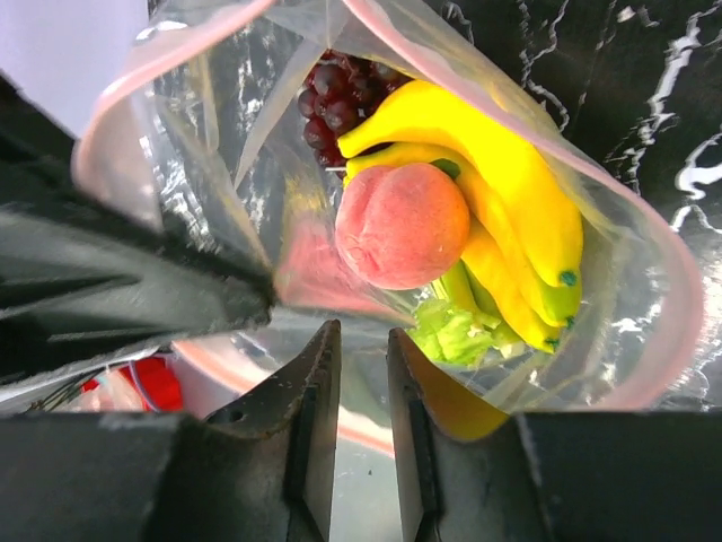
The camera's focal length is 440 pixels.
L/R offset to the peach located at (402, 220) from the tips? Reply in plain English.
That's 2.0 cm to the right.
Tell me the distance from the viewpoint to the peach located at (402, 220). Reply in plain English.
It's about 22.2 cm away.
